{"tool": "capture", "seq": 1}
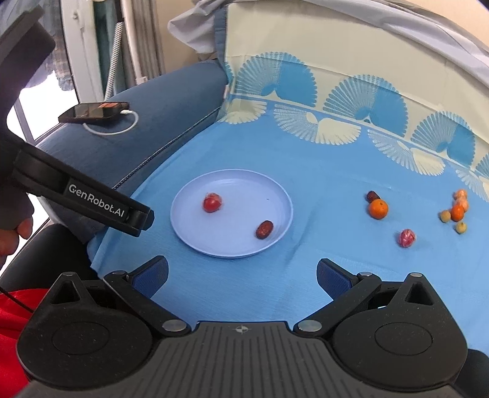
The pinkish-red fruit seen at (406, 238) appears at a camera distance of 0.320 metres.
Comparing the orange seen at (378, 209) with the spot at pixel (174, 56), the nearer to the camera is the orange seen at (378, 209).
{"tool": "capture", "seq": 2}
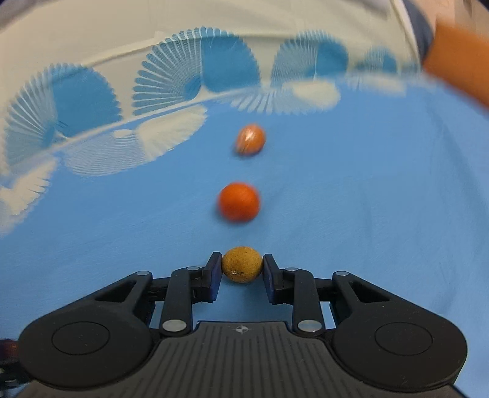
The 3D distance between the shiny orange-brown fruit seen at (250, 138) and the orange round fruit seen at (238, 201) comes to 0.105 metres.
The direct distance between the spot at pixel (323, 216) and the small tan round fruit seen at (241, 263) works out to 0.118 metres.
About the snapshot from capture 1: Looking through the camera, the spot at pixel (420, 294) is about 0.067 metres away.
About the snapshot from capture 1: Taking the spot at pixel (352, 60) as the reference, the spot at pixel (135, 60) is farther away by 0.193 metres.
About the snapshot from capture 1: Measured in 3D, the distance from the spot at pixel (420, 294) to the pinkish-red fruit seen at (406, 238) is 0.330 metres.
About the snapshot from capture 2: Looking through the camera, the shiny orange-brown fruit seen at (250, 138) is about 0.280 metres away.
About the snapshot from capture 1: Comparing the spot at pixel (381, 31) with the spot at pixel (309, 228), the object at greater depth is the spot at pixel (381, 31).
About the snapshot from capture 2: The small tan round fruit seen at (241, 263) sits 0.132 metres from the camera.
